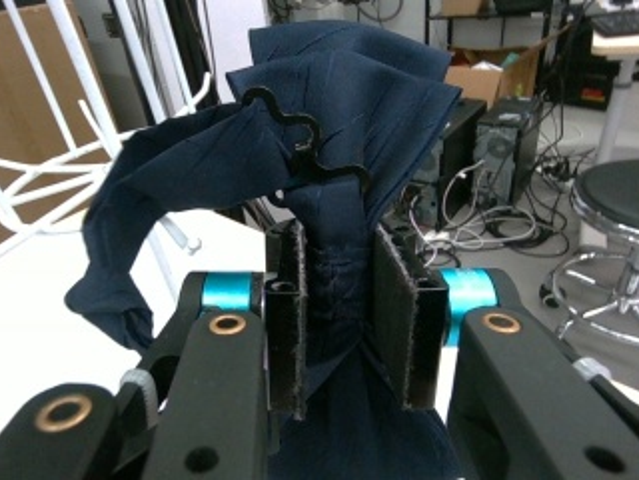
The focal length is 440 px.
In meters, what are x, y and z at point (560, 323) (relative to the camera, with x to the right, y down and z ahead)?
(0.629, 0.218, 1.177)

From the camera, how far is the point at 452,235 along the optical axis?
1.531 metres

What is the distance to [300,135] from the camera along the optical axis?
100 mm

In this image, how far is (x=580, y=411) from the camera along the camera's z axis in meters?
0.053

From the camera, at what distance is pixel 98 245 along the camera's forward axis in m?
0.105

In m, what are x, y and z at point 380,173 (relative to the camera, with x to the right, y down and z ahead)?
(0.014, -0.016, 0.103)

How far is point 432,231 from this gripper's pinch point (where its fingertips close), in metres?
1.513

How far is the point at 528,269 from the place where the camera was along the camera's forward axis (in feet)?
4.524

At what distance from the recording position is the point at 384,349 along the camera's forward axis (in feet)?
0.300

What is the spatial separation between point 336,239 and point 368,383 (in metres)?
0.033

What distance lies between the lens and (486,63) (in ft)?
7.917

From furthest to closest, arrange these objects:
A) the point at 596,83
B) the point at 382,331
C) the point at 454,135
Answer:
1. the point at 596,83
2. the point at 454,135
3. the point at 382,331

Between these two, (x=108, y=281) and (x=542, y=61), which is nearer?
(x=108, y=281)

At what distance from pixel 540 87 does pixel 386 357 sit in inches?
108.72

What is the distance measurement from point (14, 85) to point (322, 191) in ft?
6.295

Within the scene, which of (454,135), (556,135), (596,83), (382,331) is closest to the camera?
(382,331)

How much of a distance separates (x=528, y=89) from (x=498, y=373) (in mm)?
2695

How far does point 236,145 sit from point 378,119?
0.034m

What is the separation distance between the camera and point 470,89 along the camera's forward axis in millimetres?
2272

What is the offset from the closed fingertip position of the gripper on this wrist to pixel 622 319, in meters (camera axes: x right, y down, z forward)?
(0.743, 0.189, 1.003)

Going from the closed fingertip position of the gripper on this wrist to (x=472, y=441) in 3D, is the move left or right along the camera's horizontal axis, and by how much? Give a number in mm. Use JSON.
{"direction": "right", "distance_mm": 22}

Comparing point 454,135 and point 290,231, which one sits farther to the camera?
point 454,135

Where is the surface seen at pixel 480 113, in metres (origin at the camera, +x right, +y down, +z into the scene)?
(0.577, -0.458, 1.601)

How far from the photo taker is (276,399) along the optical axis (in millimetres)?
80

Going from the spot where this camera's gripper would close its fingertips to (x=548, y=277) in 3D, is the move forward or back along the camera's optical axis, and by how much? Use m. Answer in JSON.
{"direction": "forward", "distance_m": 1.102}
